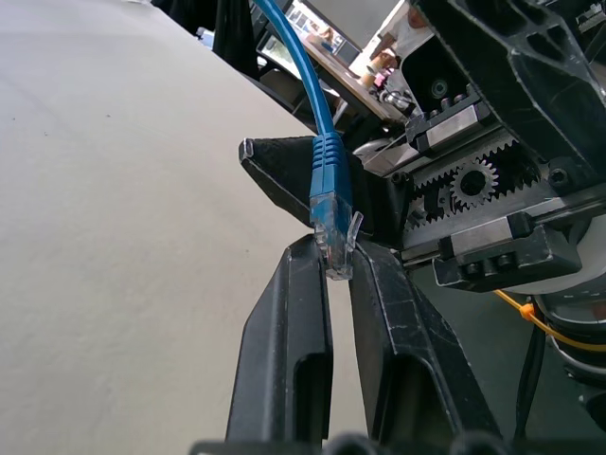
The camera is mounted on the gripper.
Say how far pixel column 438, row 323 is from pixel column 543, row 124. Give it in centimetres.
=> 5.1 cm
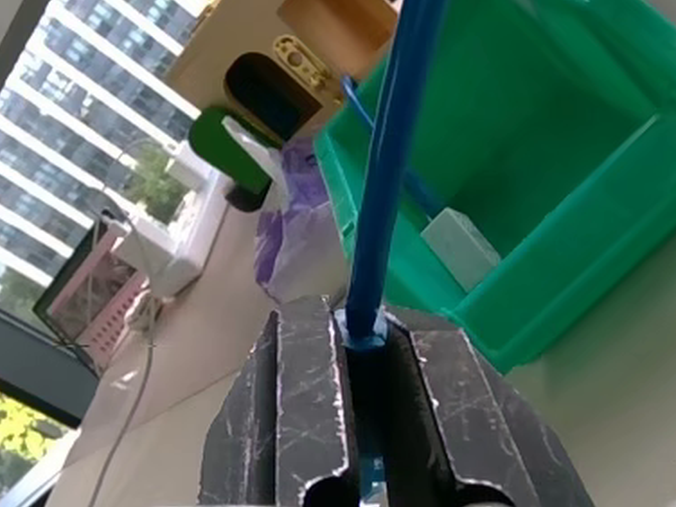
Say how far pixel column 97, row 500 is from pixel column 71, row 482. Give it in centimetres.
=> 13.3 cm
